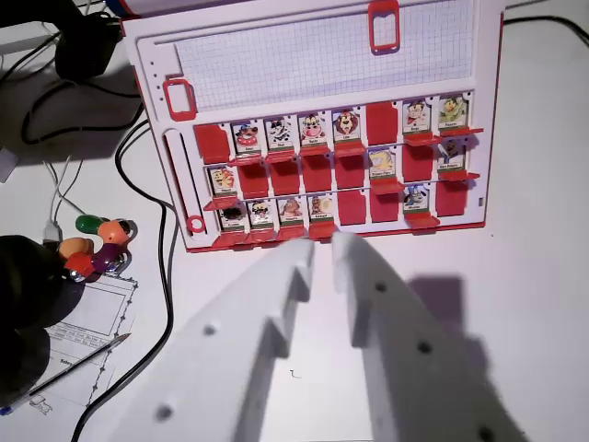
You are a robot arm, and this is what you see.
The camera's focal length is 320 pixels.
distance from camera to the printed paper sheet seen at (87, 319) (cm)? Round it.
About 34 centimeters.
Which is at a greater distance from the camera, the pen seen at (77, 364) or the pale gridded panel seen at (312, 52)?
The pen is the farther one.
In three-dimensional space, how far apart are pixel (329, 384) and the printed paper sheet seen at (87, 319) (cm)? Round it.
About 26 centimeters, straight-line.
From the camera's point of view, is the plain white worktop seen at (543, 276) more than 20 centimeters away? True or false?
True.
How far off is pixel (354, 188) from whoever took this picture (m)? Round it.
Pixel (354, 188) sits about 0.31 meters away.
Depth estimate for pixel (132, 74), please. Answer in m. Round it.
Pixel (132, 74) sits about 0.47 meters away.
